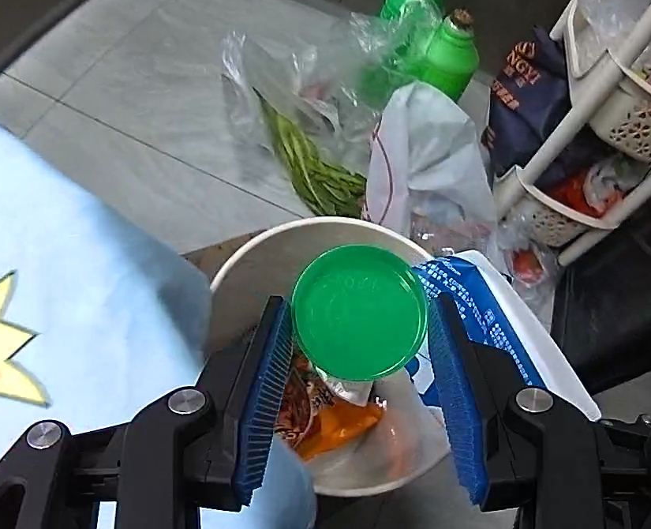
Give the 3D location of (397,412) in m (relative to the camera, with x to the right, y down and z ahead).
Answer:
(0.066, 0.143, 0.447)

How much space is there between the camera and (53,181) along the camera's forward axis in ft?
0.71

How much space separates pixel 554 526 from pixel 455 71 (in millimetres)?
828

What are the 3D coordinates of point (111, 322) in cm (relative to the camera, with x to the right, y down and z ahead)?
(-9.2, 2.7, 19.6)

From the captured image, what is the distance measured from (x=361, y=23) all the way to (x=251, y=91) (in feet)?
0.76

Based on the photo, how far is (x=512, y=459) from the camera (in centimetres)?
7.0

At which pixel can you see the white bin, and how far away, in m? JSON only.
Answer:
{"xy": [249, 265], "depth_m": 0.349}

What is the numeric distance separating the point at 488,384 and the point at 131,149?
0.95 meters

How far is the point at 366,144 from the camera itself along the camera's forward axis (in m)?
0.86

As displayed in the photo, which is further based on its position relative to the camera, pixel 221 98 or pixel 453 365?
pixel 221 98

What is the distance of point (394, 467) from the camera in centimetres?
33.7

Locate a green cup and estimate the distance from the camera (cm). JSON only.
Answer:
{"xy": [358, 312], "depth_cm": 13.0}

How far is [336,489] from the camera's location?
0.27 meters

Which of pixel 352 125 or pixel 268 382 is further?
pixel 352 125

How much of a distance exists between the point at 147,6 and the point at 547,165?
1.05 metres

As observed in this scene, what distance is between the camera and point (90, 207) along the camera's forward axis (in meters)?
0.22

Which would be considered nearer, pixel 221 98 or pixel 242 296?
pixel 242 296

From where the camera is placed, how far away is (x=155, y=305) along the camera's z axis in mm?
207

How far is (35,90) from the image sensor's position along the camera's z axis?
0.90m
